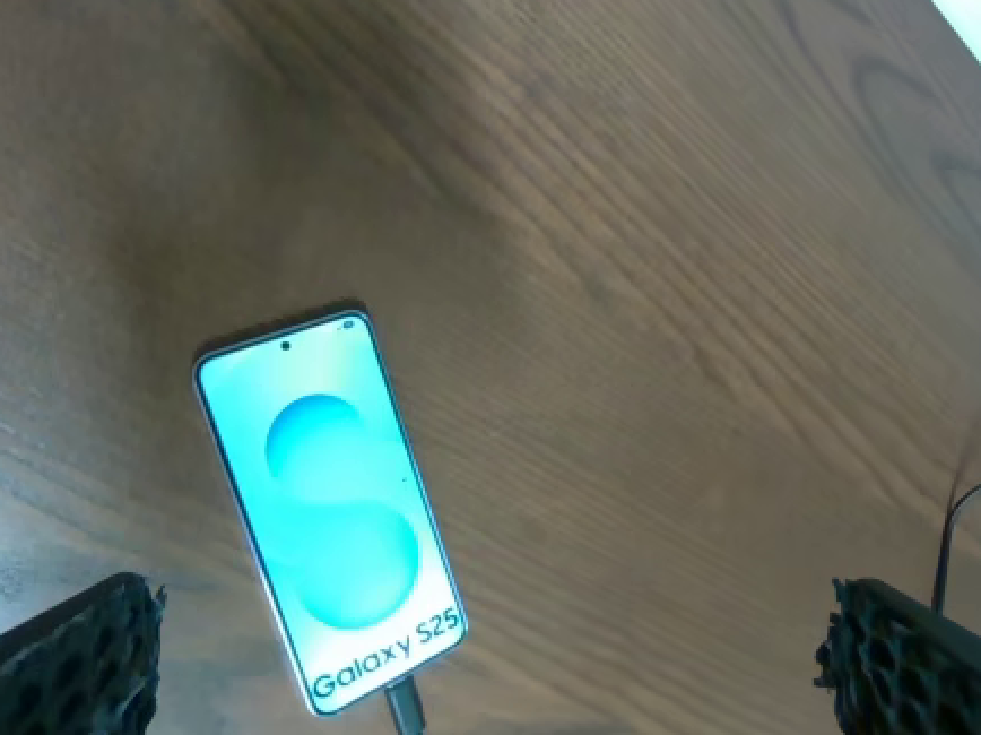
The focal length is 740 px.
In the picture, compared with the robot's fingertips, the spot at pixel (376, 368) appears higher.
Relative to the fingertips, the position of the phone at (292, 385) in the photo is higher.
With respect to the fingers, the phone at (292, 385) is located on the left.
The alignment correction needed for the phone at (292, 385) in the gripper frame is 7.5cm left and 5.8cm down.
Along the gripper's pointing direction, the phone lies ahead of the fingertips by 17.4cm.
